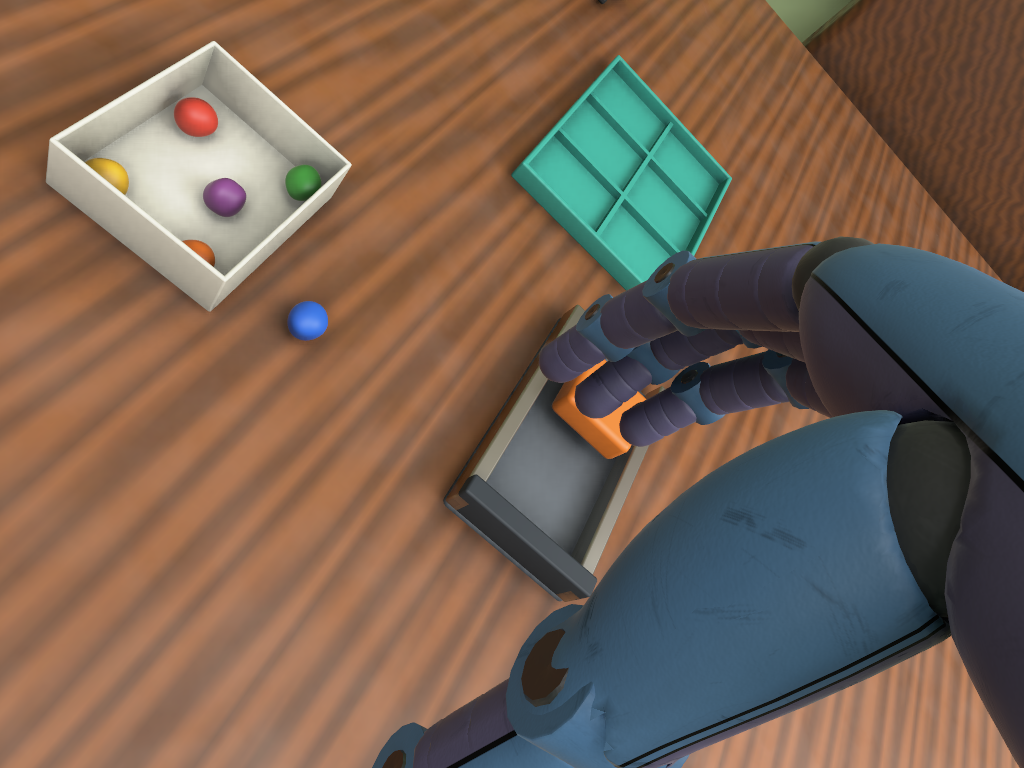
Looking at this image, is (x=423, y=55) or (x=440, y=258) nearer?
(x=440, y=258)

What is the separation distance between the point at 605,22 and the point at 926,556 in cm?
83.3

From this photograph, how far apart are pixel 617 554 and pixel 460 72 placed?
1.403 ft

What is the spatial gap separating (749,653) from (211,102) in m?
0.500

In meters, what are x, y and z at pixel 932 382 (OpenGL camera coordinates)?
(0.050, 0.000, -0.085)

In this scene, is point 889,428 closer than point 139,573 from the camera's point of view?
Yes

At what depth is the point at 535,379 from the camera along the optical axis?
51.5 cm

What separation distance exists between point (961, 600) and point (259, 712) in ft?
1.210

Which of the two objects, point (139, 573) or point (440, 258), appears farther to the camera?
point (440, 258)

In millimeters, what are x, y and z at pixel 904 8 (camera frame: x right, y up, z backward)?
(569, 544, -1043)

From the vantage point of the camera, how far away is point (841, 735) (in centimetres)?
59.1

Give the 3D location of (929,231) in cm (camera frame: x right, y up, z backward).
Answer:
(63.8, 23.3, -110.0)

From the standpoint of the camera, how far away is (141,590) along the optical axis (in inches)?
13.94

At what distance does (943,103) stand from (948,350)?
4.127ft

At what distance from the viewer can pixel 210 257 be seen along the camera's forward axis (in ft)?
1.356

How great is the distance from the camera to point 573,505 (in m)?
0.518

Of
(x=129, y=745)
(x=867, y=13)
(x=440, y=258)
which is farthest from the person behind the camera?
(x=867, y=13)

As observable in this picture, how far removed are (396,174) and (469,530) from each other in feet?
0.892

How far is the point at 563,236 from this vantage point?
0.625 m

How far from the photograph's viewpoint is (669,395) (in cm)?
22.1

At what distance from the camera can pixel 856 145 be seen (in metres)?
1.064

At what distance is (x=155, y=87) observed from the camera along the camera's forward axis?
42.1cm

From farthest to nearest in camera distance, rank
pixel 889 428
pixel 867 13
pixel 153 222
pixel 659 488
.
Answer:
pixel 867 13 > pixel 659 488 > pixel 153 222 > pixel 889 428
